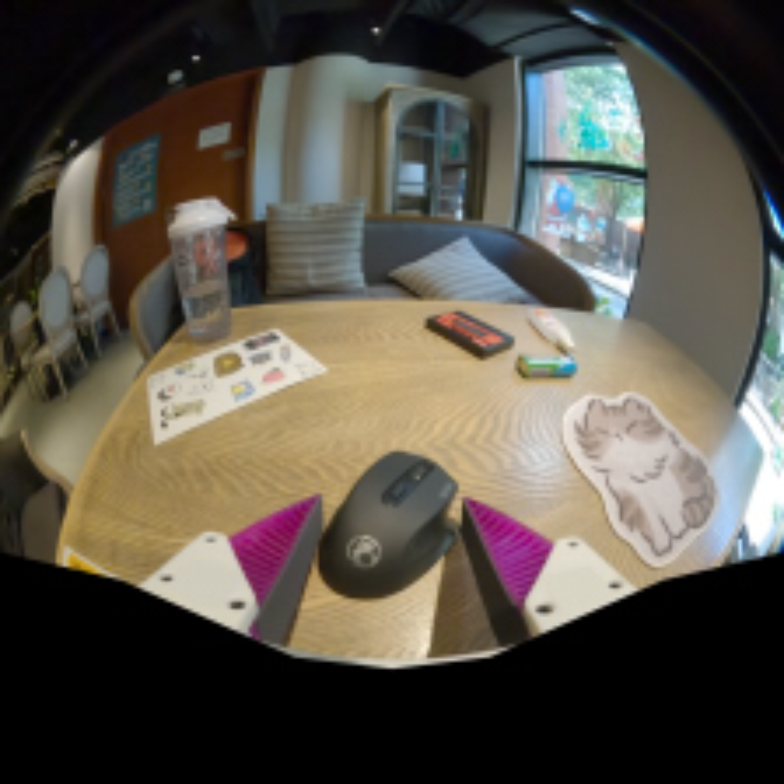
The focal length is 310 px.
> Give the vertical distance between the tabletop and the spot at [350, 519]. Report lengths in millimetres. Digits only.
35
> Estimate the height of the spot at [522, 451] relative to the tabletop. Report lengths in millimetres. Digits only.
0
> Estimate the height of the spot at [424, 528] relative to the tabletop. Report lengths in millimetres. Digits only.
28
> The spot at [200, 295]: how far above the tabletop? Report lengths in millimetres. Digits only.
82
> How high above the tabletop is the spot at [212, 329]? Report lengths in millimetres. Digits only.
25
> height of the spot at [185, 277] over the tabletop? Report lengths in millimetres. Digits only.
115
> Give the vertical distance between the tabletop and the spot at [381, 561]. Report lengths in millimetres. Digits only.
27
